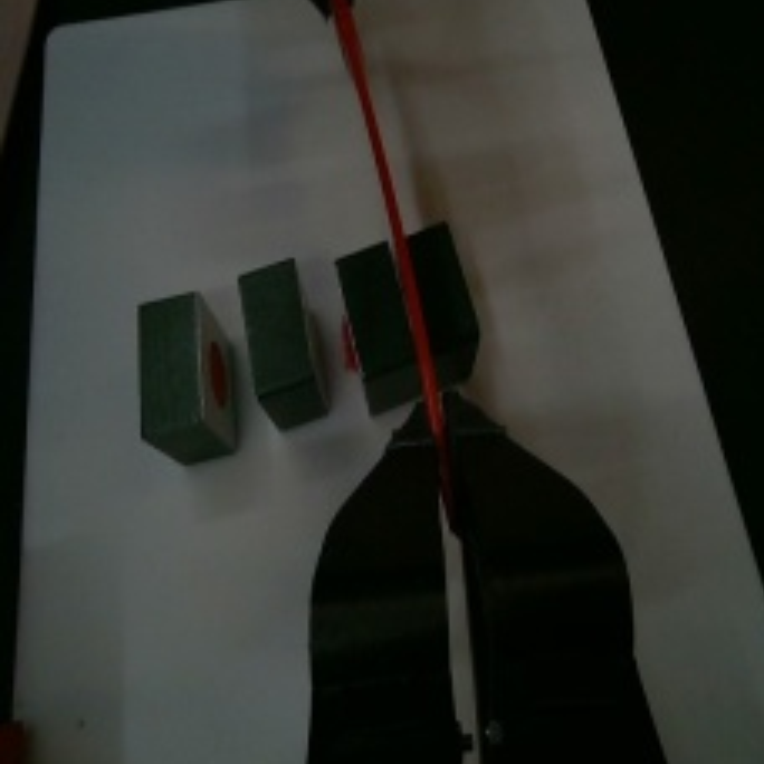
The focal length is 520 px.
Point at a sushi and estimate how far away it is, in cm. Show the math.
Location: (296, 343)
Endpoints: (248, 351), (314, 340)
Apparent size = sqrt((314 - 248)**2 + (351 - 340)**2) = 67 px
Physical size ~ 2.2 cm
Distance = focal length * physical size / apparent size = 520 * 2.2 / 67 = 17.1 cm
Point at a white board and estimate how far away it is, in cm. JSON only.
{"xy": [202, 182], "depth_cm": 22.8}
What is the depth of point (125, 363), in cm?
20.7
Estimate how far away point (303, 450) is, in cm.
20.0
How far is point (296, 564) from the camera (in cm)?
19.0
